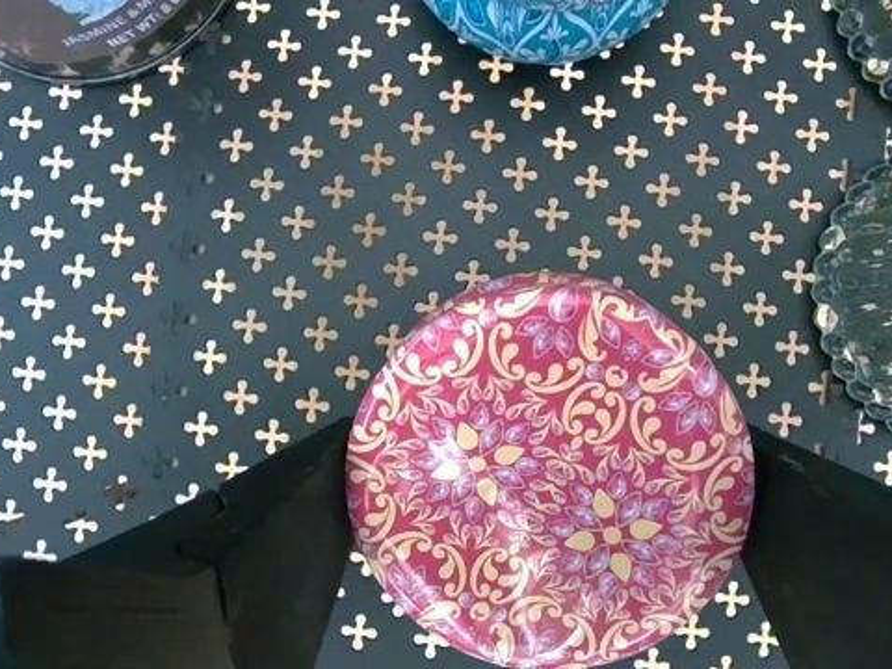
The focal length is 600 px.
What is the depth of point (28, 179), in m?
0.136
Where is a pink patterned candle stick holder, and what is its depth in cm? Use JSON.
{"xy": [547, 463], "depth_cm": 9.0}
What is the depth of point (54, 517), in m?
0.133
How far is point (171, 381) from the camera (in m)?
0.135
